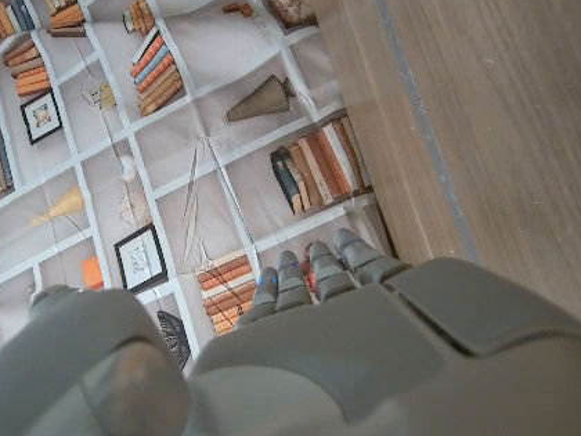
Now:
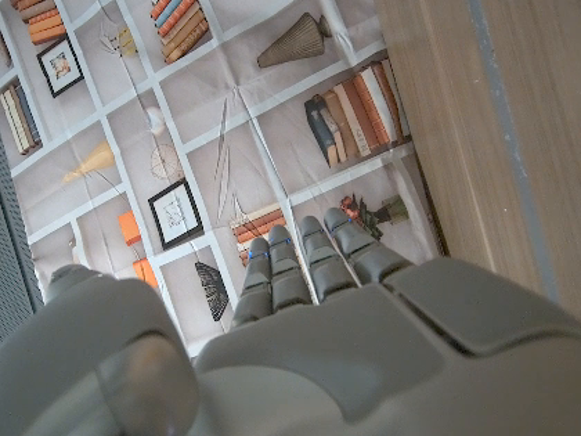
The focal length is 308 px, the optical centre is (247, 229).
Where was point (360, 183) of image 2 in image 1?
[324, 230]
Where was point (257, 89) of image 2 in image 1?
[226, 140]
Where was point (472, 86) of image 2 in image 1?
[410, 133]
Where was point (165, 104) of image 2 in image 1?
[138, 152]
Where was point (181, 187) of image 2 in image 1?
[148, 232]
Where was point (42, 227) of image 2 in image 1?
[2, 272]
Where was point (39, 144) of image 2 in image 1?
[11, 188]
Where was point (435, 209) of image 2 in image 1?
[397, 257]
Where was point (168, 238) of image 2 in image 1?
[130, 285]
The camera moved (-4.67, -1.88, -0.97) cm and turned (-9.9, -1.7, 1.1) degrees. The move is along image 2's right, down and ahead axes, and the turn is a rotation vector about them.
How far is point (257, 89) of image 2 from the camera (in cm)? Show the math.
Same point in image 1: (226, 140)
Lens distortion: small, but non-square pixels can throw off triangulation
Depth ~ 57.3 cm
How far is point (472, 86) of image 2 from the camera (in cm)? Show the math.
Same point in image 1: (410, 133)
Lens distortion: small, but non-square pixels can throw off triangulation
Depth ~ 30.9 cm
